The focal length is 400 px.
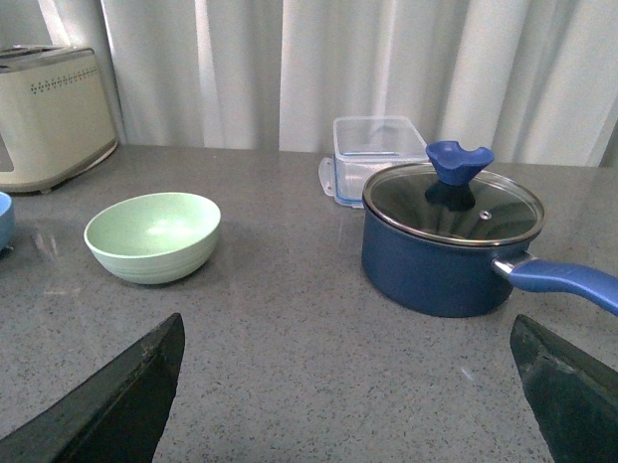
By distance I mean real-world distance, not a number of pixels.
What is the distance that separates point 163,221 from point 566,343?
17.66 inches

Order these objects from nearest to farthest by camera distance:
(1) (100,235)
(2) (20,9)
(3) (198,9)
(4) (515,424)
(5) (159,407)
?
(5) (159,407) → (4) (515,424) → (1) (100,235) → (3) (198,9) → (2) (20,9)

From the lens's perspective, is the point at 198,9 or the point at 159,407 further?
the point at 198,9

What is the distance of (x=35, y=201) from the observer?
0.576 meters

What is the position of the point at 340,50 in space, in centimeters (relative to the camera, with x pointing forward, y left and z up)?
(67.9, -5.4, 31.1)

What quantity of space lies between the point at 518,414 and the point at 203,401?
9.09 inches

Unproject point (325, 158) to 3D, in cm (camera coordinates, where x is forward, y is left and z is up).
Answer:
(70.6, -3.0, 13.0)

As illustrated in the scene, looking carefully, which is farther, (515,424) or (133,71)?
(133,71)

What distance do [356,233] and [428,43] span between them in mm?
373

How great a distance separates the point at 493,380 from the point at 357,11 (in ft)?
1.912

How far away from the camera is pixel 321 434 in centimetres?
27.0

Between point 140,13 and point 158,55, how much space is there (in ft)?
0.227

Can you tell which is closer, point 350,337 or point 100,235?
point 350,337

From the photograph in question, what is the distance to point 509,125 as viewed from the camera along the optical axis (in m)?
0.723

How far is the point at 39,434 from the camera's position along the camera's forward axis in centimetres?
6.1

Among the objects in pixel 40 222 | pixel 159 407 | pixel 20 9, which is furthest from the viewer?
pixel 20 9

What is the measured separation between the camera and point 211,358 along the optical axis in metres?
0.327

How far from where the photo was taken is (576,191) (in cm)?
62.1

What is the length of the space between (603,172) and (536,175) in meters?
0.126

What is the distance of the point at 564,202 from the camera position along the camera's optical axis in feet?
1.941

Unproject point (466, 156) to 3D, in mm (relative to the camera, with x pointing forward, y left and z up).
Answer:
(368, -146, 70)

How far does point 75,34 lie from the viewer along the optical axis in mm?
684

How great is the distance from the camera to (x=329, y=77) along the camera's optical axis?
700 millimetres
